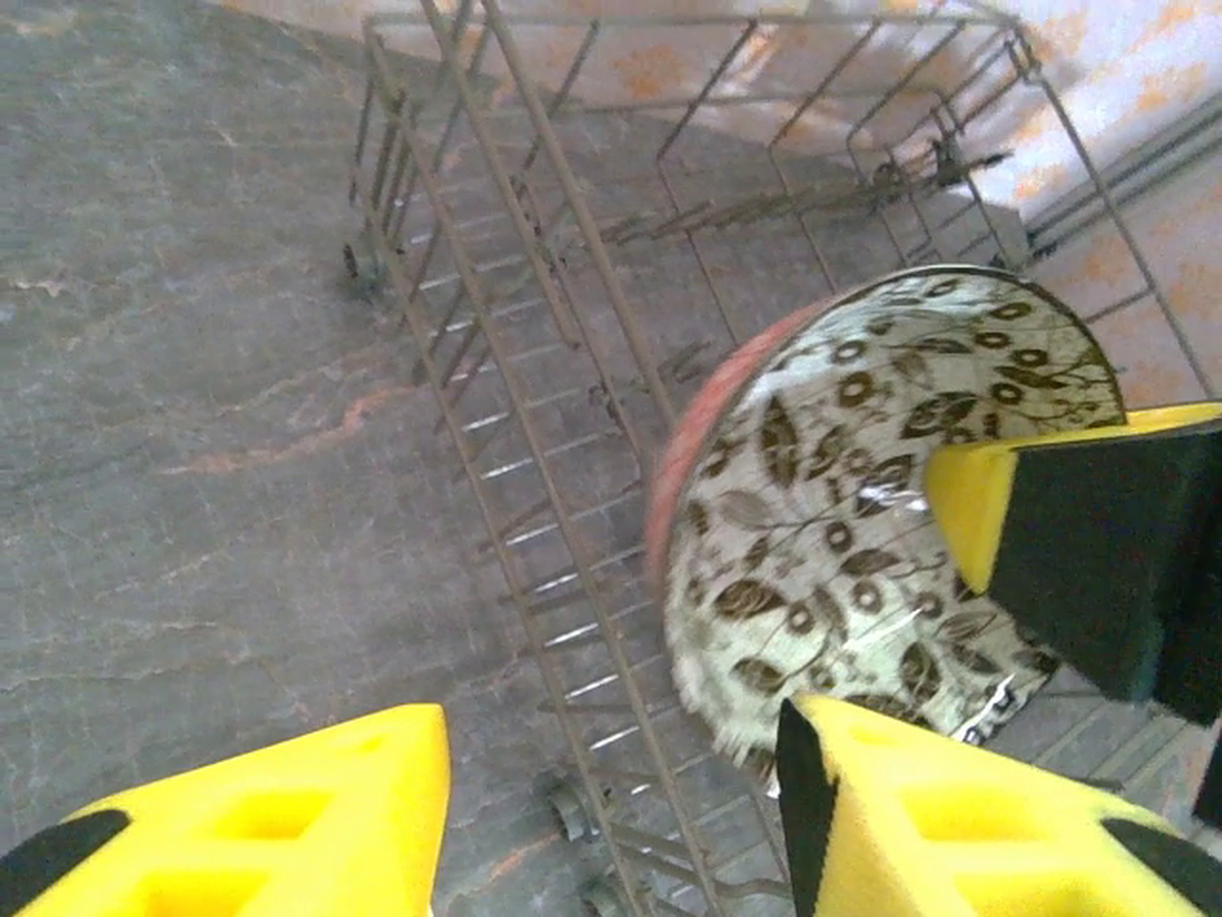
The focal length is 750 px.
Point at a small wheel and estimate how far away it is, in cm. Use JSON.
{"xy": [566, 801], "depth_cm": 40.5}
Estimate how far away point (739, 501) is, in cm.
19.1
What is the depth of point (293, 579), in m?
0.393
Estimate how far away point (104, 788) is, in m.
0.335
